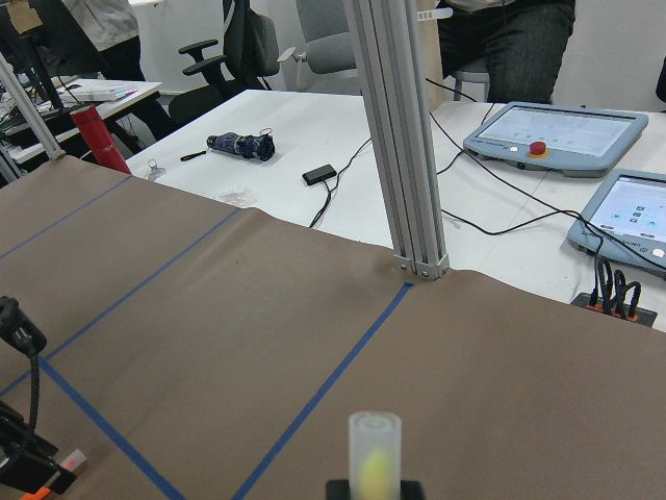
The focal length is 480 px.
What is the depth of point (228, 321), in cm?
65.6
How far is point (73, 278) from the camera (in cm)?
84.1
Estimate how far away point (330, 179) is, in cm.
111.0
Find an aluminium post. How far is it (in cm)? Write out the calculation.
Position in the image: (401, 135)
Edges: (373, 142), (431, 134)
Apparent span = sqrt((431 - 373)**2 + (142 - 134)**2) = 59 px
True span ~ 6.4 cm
Depth = focal length * true span / apparent span = 480 * 6.4 / 59 = 52.1 cm
